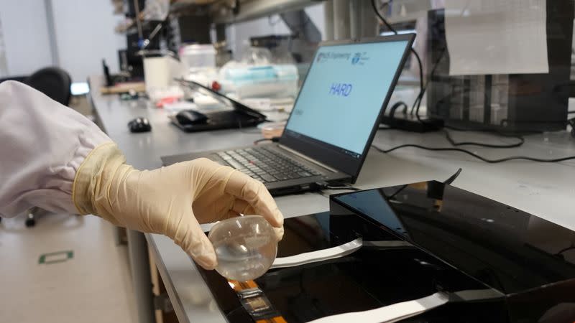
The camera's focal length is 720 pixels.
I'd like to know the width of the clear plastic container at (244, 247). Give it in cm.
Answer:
6.5 centimeters
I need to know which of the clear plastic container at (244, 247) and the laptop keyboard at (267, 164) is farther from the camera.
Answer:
the laptop keyboard
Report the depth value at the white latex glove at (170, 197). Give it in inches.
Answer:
28.2 inches
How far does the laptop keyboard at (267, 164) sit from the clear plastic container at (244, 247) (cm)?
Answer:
30.9 centimeters
